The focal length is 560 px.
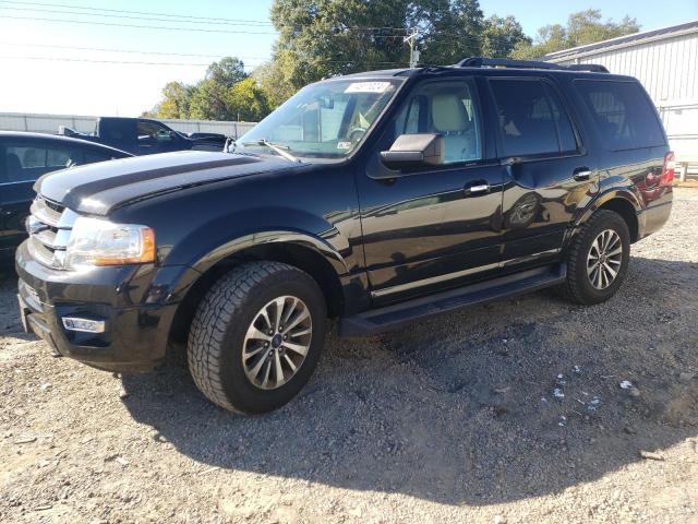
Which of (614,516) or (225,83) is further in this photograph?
(225,83)

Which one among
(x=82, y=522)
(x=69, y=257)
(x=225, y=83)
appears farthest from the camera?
(x=225, y=83)

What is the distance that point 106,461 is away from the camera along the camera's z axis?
2.78m

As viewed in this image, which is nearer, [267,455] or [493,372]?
[267,455]

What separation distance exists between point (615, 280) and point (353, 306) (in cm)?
284

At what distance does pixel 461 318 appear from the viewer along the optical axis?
4660 mm

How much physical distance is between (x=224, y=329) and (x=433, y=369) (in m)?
1.55

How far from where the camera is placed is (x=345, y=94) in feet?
13.2

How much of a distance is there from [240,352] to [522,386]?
1.81 metres

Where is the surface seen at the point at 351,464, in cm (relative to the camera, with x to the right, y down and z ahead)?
(1, 101, 281)

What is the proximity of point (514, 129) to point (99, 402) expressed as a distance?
338 centimetres

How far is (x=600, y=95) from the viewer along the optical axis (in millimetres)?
4953

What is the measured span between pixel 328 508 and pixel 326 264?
137cm

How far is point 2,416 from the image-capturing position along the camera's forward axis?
317cm

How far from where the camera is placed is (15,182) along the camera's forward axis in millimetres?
5410

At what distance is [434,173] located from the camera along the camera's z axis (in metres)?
3.67

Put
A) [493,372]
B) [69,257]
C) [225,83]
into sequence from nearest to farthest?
[69,257] < [493,372] < [225,83]

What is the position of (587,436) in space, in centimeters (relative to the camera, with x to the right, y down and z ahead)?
(129, 94, 304)

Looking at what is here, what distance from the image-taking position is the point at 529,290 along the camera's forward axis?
4352 millimetres

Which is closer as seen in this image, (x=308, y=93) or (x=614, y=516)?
(x=614, y=516)

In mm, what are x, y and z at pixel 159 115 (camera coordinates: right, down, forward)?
(-24526, -19013, 73062)

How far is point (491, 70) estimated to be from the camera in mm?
4266

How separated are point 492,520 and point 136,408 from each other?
2.05 m
